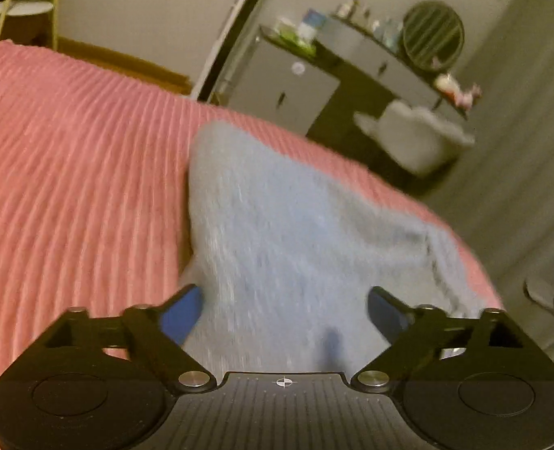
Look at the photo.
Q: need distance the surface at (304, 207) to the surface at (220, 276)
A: approximately 10.8 centimetres
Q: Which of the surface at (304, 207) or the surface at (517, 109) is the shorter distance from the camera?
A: the surface at (304, 207)
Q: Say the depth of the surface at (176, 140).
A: approximately 29.7 centimetres
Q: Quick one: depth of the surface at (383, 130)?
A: approximately 125.0 centimetres
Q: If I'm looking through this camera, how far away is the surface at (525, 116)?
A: approximately 101.8 centimetres
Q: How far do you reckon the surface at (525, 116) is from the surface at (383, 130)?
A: approximately 75.3 centimetres
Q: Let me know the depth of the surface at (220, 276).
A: approximately 16.9 centimetres
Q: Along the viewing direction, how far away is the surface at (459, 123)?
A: approximately 134.4 centimetres
